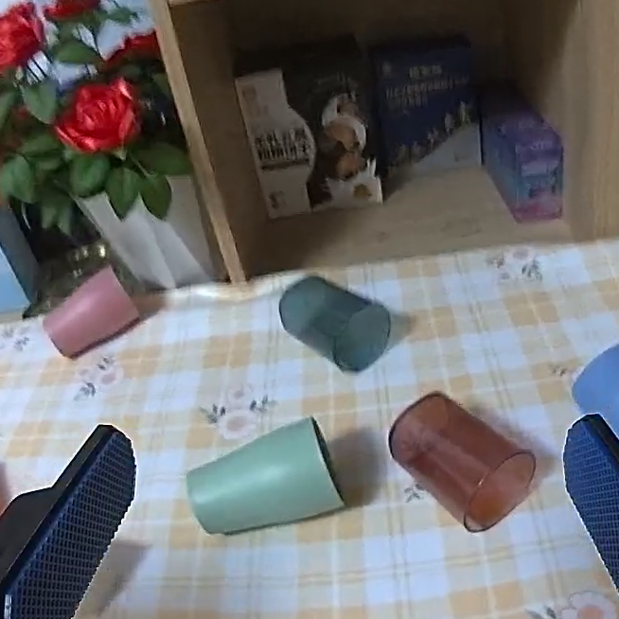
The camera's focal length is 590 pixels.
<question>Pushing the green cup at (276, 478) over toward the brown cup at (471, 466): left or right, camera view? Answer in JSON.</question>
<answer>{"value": "right"}</answer>
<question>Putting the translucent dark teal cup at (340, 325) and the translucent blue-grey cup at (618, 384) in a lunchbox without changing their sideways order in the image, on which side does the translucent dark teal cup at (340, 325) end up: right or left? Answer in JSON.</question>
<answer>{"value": "left"}</answer>
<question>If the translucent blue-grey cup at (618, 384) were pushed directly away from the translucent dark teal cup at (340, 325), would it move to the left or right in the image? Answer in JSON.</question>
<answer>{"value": "right"}</answer>
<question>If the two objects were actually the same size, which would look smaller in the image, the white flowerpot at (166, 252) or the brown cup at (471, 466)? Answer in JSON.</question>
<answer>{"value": "the white flowerpot"}</answer>
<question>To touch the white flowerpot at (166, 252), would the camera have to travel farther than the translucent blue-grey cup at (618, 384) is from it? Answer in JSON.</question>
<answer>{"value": "yes"}</answer>
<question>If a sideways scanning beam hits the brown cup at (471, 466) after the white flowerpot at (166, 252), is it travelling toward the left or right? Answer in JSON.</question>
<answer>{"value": "right"}</answer>
